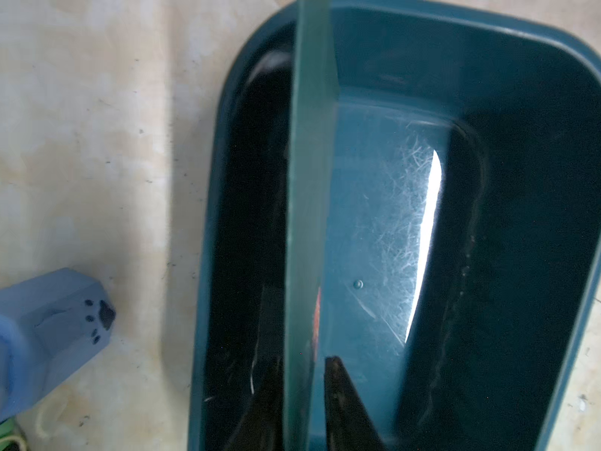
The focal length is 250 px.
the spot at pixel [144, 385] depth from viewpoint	18.7 cm
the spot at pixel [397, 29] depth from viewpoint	9.9 cm
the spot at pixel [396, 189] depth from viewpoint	16.0 cm
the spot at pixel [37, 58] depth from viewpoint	16.0 cm
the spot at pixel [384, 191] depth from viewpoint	16.0 cm
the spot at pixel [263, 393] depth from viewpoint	7.3 cm
